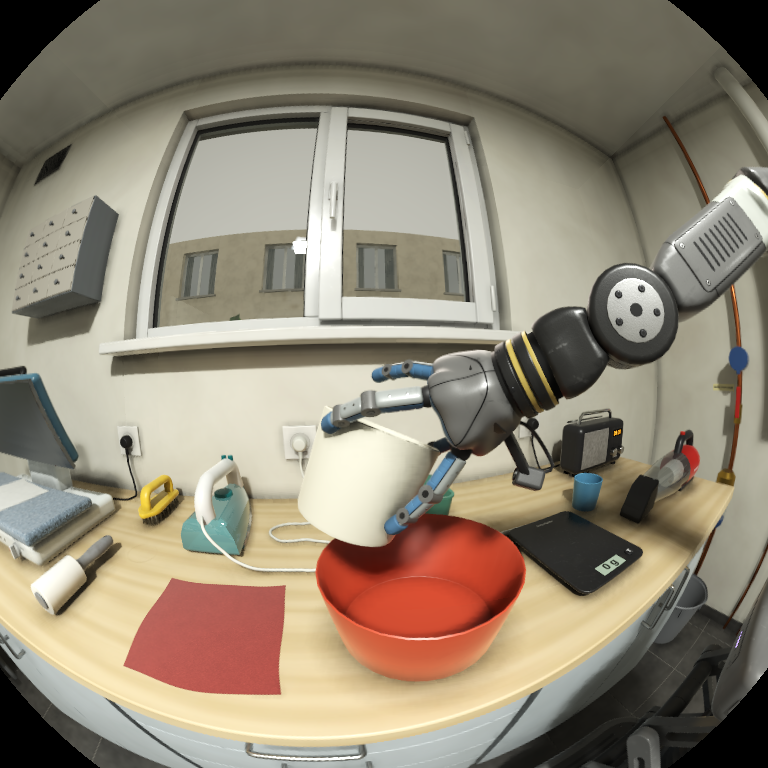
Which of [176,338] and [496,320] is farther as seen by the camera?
[496,320]

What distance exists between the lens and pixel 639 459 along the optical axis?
985mm

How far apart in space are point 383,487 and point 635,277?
233 millimetres

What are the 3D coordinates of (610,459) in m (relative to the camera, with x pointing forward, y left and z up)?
(0.699, -0.724, -0.241)

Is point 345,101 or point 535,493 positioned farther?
point 345,101

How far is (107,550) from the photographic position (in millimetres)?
296

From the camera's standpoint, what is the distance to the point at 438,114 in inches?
30.05

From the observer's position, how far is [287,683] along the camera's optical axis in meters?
0.169

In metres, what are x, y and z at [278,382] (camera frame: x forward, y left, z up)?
(0.666, 0.255, 0.004)

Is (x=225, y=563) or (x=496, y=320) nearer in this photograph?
(x=225, y=563)

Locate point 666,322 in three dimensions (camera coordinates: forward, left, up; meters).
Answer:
(0.107, -0.165, 0.036)

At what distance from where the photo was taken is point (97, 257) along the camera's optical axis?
479mm

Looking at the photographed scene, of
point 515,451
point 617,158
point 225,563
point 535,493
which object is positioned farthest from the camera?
point 617,158

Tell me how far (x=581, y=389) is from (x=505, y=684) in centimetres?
30.3

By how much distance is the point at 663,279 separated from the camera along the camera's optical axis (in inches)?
4.28

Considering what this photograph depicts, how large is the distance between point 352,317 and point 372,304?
0.065 m

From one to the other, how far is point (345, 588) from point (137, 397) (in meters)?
0.717

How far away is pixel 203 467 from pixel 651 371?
6.052ft

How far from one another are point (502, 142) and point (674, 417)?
1.473m

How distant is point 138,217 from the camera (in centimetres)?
54.7

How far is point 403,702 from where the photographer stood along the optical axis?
0.154 metres

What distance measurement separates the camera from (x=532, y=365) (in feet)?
0.537

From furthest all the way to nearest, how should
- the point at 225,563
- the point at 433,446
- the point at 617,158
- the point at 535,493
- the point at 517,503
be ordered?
the point at 617,158 → the point at 535,493 → the point at 517,503 → the point at 225,563 → the point at 433,446
